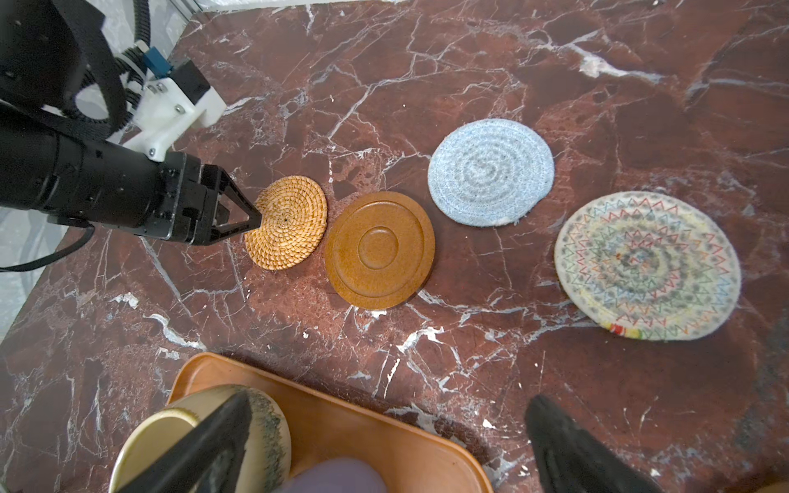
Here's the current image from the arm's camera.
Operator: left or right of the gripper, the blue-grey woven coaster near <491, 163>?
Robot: right
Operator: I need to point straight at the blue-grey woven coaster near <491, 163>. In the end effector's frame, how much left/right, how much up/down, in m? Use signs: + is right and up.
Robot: [0.103, 0.037]
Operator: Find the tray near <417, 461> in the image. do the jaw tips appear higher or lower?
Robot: Higher
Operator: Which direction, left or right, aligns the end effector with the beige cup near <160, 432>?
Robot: left
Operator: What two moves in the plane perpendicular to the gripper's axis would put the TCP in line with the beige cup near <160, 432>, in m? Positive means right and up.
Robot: [-0.152, -0.104]
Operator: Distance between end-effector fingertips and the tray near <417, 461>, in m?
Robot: 0.155
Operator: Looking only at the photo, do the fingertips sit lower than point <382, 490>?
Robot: No
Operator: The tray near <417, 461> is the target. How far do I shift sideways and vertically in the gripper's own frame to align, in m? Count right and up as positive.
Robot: [0.027, -0.141]
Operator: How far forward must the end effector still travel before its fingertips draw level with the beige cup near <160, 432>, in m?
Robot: 0.057
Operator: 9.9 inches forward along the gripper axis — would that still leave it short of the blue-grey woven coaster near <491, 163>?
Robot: No
